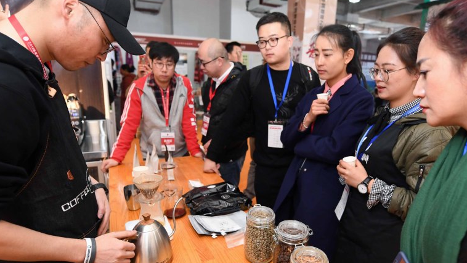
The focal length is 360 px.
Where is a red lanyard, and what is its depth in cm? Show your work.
Pixel: (28, 42)
Edge pixels: (11, 16), (48, 79)
Span in the image = sqrt((48 - 11)^2 + (79 - 16)^2) = 73 px
Real span ≈ 15.6 cm
Depth = focal length * real span / span in the image = 360 * 15.6 / 73 = 76.9 cm
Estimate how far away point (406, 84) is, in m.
1.135
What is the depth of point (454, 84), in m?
0.635
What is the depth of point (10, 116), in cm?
65.9
